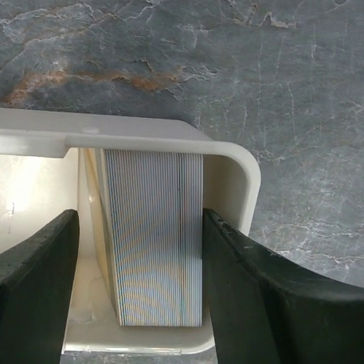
Prompt: How far off are the gripper fingertips from the credit cards at 155,244?
Response: About 1.7cm

Prompt: Which way should I jog the tool to line it up with the white tray at 229,161, left or right?
Response: Right

